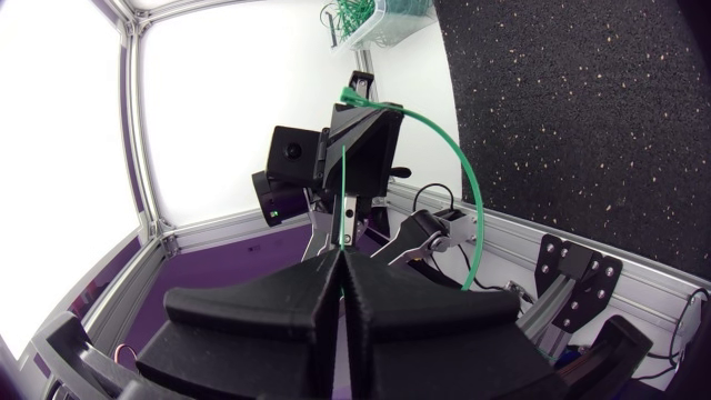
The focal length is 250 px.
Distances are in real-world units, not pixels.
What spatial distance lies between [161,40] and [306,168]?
0.773 meters

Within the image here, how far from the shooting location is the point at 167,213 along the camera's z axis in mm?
643

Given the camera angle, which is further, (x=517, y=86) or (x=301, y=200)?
(x=517, y=86)

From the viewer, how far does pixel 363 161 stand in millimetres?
181

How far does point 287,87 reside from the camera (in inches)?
28.28

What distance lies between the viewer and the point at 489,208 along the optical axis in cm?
44.7

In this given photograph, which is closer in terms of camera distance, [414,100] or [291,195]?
[291,195]

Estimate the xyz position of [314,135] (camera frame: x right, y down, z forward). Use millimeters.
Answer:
(-27, -47, 224)

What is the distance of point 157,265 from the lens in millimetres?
535

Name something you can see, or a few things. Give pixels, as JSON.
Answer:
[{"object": "transparent bin", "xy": [389, 18]}]

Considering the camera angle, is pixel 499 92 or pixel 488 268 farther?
pixel 488 268

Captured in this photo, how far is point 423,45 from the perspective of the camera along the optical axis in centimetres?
51.5

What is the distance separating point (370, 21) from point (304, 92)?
1.268 ft

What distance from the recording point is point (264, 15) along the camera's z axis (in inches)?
25.38

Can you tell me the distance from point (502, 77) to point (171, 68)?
85.2cm

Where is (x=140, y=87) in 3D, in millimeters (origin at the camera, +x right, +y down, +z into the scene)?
(-632, -310, 543)

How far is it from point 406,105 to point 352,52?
294 millimetres

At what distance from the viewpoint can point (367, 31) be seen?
434 millimetres
